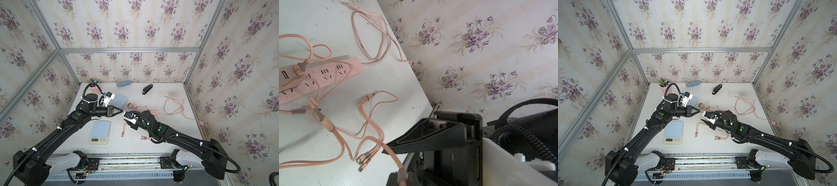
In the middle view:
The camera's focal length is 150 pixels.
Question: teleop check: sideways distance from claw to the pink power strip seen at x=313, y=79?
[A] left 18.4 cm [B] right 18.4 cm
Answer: [A]

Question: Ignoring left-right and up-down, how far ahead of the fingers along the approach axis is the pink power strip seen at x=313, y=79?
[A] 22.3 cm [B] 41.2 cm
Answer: [A]

